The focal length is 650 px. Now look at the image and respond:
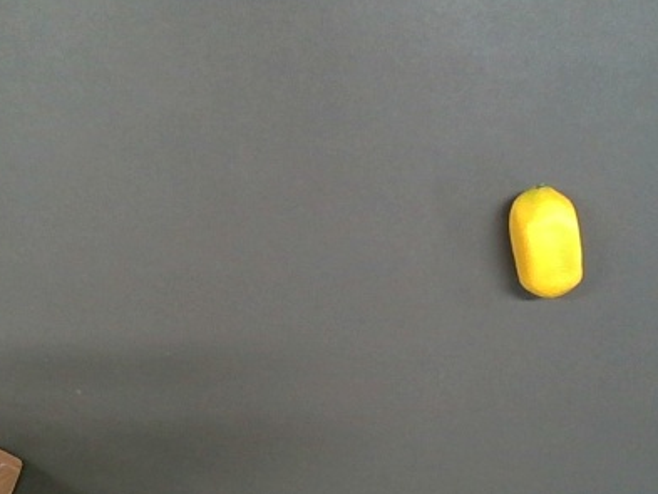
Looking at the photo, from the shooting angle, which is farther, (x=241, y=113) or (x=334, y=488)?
(x=334, y=488)

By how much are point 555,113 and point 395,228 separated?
14.4 centimetres

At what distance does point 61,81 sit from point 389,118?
252mm

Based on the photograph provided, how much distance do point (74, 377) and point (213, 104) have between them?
0.836 ft

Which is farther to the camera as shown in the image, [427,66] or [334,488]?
[334,488]

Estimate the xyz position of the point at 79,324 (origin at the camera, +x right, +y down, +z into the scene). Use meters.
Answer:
(-0.207, 0.064, 0.524)

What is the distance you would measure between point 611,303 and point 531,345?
70 mm

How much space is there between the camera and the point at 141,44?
0.493 metres

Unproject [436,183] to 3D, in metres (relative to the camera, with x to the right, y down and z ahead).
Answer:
(0.081, -0.048, 0.503)

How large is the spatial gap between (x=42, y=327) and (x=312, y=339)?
0.740ft

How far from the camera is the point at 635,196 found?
502 millimetres

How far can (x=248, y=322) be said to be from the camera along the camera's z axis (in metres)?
0.521

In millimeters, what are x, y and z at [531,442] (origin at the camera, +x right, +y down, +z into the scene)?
(168, 163, 530)

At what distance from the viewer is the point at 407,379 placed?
0.525 m

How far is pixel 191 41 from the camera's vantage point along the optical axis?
0.492 m

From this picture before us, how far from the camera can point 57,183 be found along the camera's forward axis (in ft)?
1.669

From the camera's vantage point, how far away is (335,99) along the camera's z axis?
1.627 feet

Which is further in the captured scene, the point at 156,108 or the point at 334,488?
the point at 334,488

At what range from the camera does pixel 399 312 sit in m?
0.517

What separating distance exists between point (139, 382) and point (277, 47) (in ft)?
0.953

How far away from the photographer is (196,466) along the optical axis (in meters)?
0.540
